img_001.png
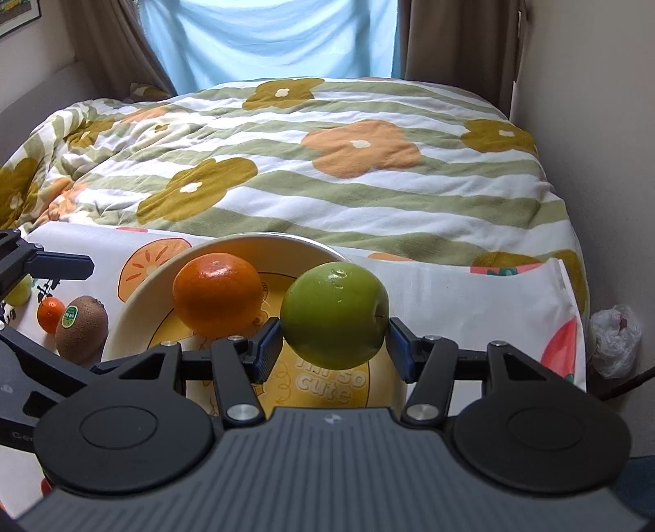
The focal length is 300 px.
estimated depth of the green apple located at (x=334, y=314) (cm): 11.9
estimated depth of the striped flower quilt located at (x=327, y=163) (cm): 65.8
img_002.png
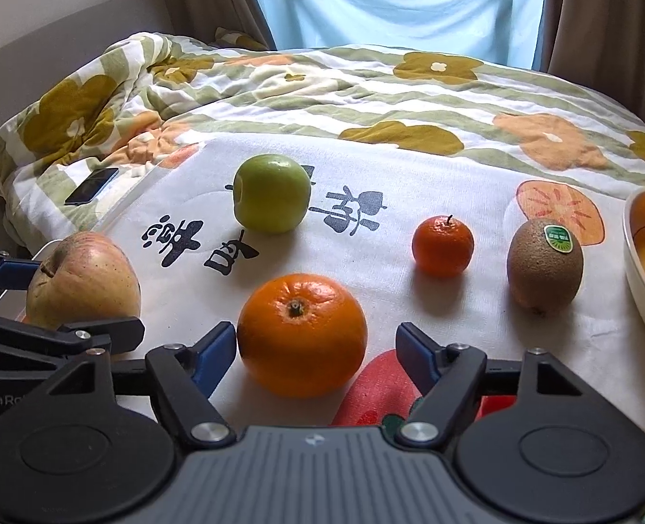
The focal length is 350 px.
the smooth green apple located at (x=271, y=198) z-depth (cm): 21.7
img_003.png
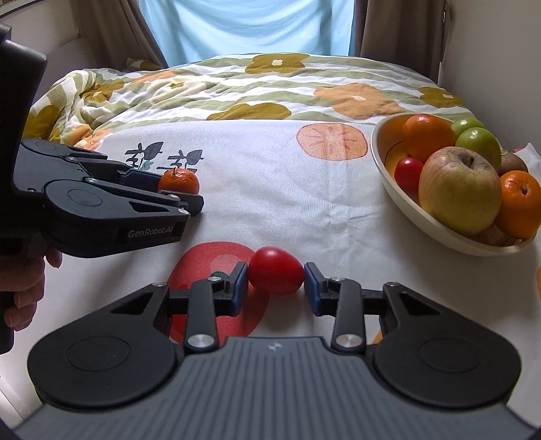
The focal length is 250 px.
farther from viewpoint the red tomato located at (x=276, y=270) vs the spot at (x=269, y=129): spot at (x=269, y=129)
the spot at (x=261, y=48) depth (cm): 130.6
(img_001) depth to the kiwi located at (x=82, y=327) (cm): 17.8
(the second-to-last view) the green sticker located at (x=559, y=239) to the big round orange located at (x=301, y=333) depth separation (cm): 2.7
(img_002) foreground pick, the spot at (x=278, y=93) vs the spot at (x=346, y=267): spot at (x=346, y=267)
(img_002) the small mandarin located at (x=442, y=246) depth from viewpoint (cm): 19.1
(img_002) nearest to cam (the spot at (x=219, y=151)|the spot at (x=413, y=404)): spot at (x=413, y=404)
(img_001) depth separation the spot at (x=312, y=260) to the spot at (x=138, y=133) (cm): 67.2
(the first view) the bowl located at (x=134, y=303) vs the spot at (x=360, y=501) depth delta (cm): 15.6
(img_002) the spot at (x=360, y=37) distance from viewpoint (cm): 131.7
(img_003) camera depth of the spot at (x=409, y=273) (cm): 16.2
